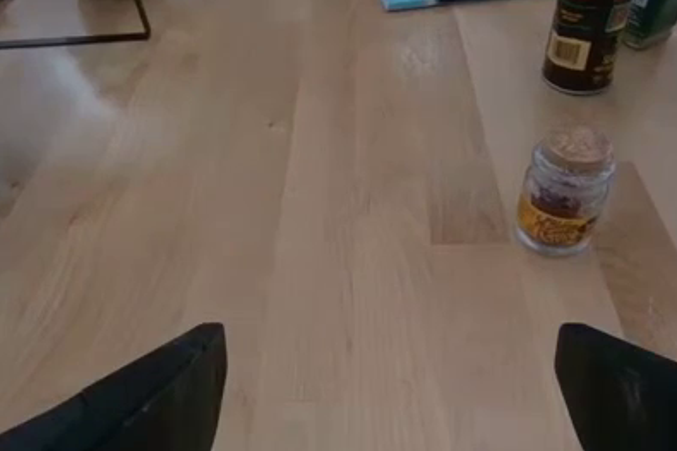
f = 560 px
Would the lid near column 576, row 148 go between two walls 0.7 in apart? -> No.
